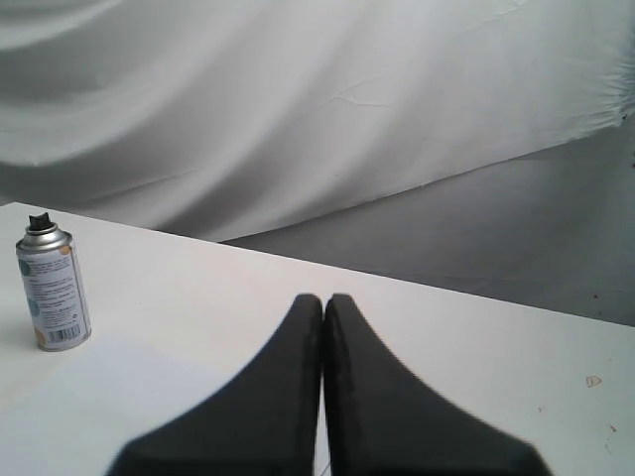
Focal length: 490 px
Question: Measure the spray can at column 47, row 257 for me, longest side. Answer in cm.
Answer: 15.9

Question: I want to know how far the spray can at column 47, row 257 is from the camera. Answer in cm.
Answer: 53.5

